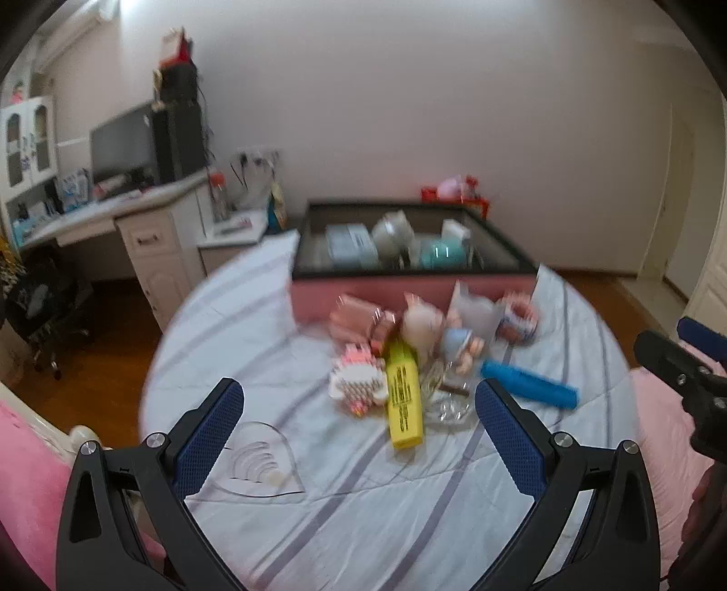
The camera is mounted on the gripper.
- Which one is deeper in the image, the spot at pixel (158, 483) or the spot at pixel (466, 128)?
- It's the spot at pixel (466, 128).
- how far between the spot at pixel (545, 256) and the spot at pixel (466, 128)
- Close to 1.141 meters.
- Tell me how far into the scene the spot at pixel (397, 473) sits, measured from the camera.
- 0.156 meters, roughly.
